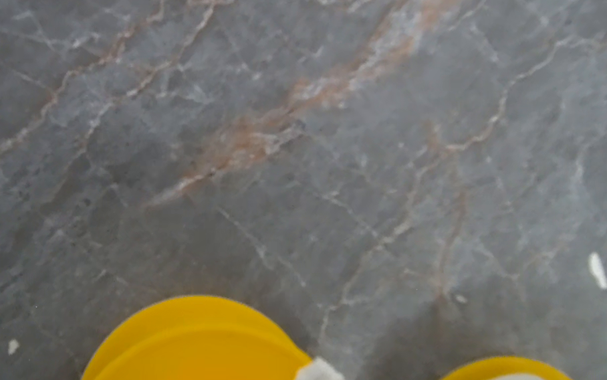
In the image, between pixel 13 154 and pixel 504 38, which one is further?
pixel 504 38

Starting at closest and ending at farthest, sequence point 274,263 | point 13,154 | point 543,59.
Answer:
point 13,154
point 274,263
point 543,59

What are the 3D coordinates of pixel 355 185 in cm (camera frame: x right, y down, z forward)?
(1.1, -0.1, 11.5)

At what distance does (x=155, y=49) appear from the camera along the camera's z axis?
0.098 m

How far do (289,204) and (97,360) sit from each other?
0.055 meters

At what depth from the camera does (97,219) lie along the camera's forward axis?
3.70 inches

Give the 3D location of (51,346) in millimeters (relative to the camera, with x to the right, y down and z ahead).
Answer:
(-56, 33, 91)

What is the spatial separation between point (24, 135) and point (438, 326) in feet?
0.353

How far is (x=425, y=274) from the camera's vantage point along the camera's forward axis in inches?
4.79

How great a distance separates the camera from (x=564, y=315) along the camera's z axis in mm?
135

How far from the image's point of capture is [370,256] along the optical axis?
0.117m

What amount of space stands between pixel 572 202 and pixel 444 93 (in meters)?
0.042

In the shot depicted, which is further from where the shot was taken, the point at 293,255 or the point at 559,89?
the point at 559,89

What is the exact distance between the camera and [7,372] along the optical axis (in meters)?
0.088

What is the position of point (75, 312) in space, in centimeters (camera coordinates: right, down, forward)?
(-5.1, 2.6, 9.3)

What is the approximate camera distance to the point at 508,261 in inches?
5.08

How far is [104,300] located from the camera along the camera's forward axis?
0.311 ft

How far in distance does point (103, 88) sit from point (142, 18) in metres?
0.018

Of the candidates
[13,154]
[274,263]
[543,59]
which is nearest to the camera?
[13,154]

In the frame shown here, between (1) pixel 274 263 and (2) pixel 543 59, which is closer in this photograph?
(1) pixel 274 263

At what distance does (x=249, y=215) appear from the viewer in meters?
0.106

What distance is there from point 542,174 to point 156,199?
96mm

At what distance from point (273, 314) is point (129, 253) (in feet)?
0.120
